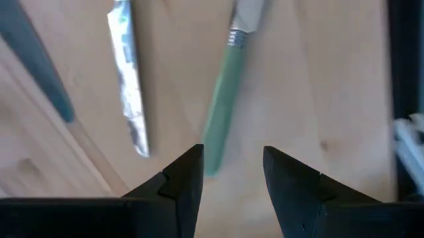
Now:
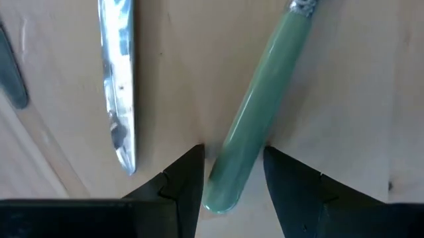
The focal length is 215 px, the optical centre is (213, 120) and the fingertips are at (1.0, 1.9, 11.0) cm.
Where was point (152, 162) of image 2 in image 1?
[160, 150]
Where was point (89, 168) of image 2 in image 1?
[118, 159]
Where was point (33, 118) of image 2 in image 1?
[78, 128]
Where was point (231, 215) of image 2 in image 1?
[220, 181]
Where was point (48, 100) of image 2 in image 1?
[86, 114]
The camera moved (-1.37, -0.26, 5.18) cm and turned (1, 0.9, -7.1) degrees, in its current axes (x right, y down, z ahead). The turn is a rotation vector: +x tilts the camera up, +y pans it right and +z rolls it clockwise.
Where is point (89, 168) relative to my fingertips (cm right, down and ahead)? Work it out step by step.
In image 1: (118, 159)
Lens distortion: small
Corrected for the turn = (118, 159) rotated by (-1, -0.9, 7.1) degrees = (109, 151)
Parallax in x = 109 - 89 = 20 px
Pixels from centre = 109 - 213 = -104 px
Depth = (focal length · move right - pixels from centre · move ahead) / parallax = (215 · (-1.37) - (-104) · 5.18) / 20 = (-294.55 - (-538.72)) / 20 = 244.17 / 20 = 12.2 cm
Right of the camera = (x - centre x) · depth / focal length = (89 - 213) · 12.2 / 215 = -7.0 cm
Down from the camera = (y - centre y) · depth / focal length = (168 - 120) · 12.2 / 215 = 2.7 cm
From the fingertips = (right, down, depth) - fingertips = (-7.0, 2.7, 12.2) - (1.0, 1.9, 11.0) = (-8.0, 0.8, 1.2) cm
Would the fingertips close on that exact spot? no
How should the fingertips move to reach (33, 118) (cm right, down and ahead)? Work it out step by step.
In image 1: (78, 128)
Lens distortion: small
Corrected for the turn = (78, 128) rotated by (-1, -0.9, 7.1) degrees = (73, 115)
Parallax in x = 73 - 33 = 40 px
Pixels from centre = 73 - 213 = -140 px
Depth = (focal length · move right - pixels from centre · move ahead) / parallax = (215 · (-1.37) - (-140) · 5.18) / 40 = (-294.55 - (-725.2)) / 40 = 430.65 / 40 = 10.8 cm
Right of the camera ≈ -9.2 cm
Down from the camera ≈ -0.1 cm
From the fingertips = (right, down, depth) - fingertips = (-9.2, -0.1, 10.8) - (1.0, 1.9, 11.0) = (-10.2, -2.0, -0.2) cm
Would the fingertips close on that exact spot? no
